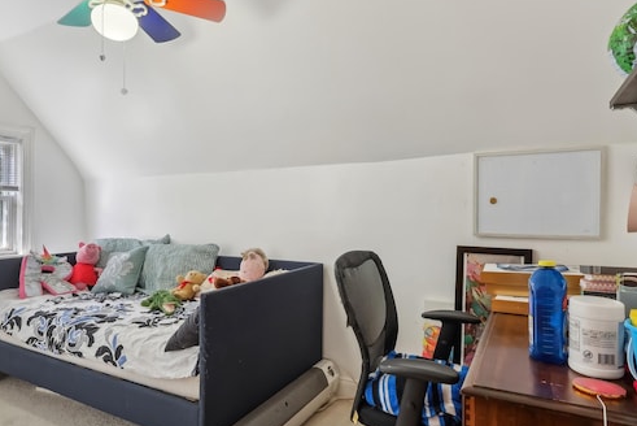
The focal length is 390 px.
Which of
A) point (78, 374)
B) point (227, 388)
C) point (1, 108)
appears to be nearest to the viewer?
point (227, 388)

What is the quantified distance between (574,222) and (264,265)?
5.75 feet

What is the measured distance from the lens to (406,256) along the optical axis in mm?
2362

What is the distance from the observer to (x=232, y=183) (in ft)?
9.84

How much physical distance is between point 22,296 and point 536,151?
11.1 ft

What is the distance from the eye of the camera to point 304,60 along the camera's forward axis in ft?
6.94

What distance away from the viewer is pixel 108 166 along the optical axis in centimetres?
359

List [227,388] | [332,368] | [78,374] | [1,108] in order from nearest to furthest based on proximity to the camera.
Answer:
[227,388] < [78,374] < [332,368] < [1,108]

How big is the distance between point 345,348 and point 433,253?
0.86 m

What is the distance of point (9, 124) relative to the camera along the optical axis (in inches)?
130

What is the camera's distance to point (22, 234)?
3381mm

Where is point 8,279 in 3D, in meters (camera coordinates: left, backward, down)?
(2.22, -2.73, 0.48)

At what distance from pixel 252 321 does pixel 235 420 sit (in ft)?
1.44

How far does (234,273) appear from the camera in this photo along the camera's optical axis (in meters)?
2.70

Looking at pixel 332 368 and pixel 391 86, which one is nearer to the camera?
pixel 391 86

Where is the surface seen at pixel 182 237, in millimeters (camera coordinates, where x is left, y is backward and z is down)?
(1152, -3258, 203)

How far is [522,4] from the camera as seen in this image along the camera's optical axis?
5.22 ft

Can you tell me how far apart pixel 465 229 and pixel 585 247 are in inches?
22.0

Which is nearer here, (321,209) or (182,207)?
(321,209)

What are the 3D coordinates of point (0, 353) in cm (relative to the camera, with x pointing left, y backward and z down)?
(204, -245, 90)

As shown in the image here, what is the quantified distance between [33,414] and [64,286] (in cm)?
92

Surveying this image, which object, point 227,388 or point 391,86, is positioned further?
point 391,86

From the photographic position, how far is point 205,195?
3.14 metres
